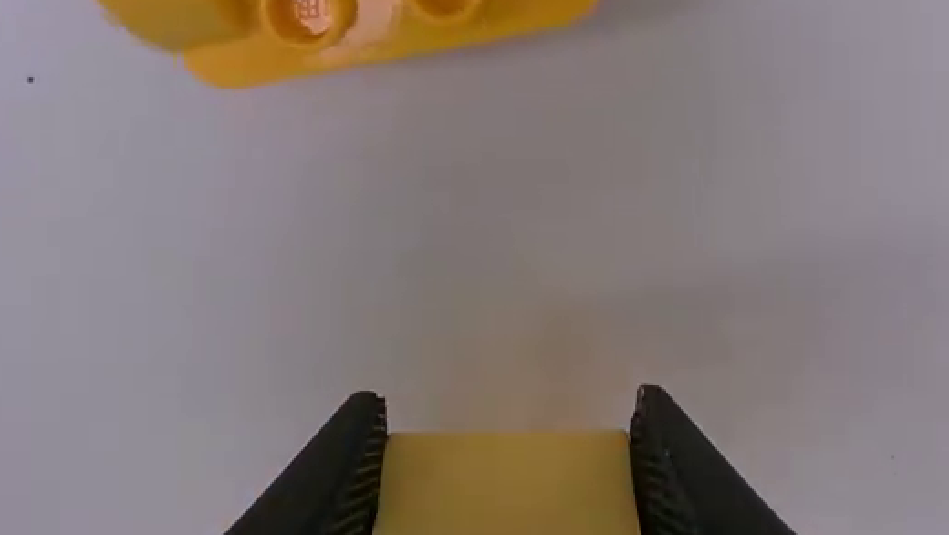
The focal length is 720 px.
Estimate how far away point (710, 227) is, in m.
0.110
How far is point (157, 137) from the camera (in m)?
0.107
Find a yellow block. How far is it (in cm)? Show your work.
Position in the image: (508, 517)
Edges: (378, 514), (636, 514)
Size in the image = 636 - 378 = 258 px
Real size ~ 3.0 cm
Distance from the camera = focal length * real size / size in the image = 720 * 3.0 / 258 = 8.4 cm
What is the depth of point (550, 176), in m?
0.108
